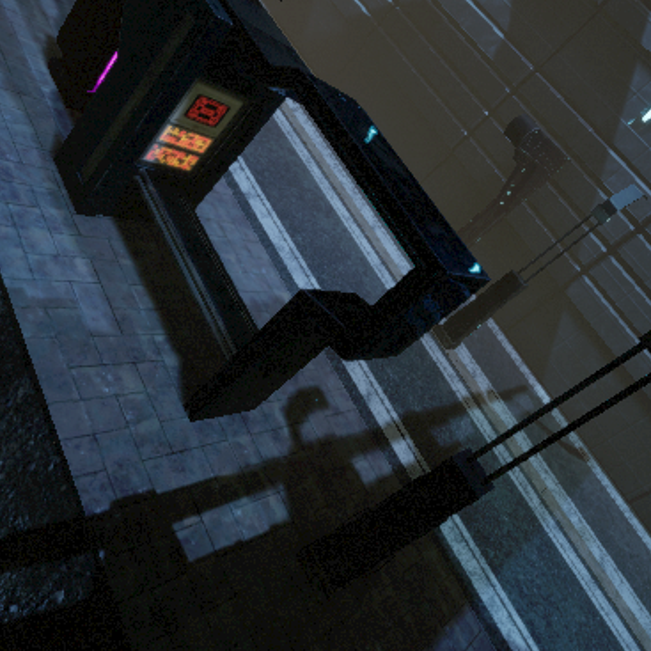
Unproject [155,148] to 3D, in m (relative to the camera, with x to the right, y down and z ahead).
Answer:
(-2.34, -2.50, 7.94)

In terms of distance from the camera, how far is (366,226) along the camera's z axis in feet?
51.0

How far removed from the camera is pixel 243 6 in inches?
282

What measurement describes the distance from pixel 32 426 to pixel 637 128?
16.7 meters

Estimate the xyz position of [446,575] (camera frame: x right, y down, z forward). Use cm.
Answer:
(185, 373, 868)

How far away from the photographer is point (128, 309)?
25.1ft

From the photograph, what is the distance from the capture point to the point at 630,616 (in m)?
11.8

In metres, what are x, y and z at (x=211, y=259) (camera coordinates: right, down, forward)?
(-1.58, -0.96, 8.14)

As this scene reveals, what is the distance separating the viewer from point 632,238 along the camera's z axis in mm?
15568

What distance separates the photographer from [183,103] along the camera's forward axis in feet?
24.6

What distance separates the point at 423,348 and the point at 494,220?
6756 mm

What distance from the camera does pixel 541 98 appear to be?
55.6ft

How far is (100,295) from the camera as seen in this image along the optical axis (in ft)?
24.6

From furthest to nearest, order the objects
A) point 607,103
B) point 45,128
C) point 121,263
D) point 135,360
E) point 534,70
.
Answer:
point 534,70, point 607,103, point 45,128, point 121,263, point 135,360

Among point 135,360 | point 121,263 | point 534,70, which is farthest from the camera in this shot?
point 534,70

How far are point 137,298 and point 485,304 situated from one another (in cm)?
836

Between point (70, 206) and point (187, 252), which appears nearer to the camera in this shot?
point (187, 252)

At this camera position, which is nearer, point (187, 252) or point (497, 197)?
point (187, 252)

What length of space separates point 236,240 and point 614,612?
1063 centimetres

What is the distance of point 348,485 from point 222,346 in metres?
2.95

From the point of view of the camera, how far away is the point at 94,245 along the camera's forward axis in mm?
7975

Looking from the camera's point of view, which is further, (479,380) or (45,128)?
(479,380)

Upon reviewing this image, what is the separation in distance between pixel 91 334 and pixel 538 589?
8.60 meters
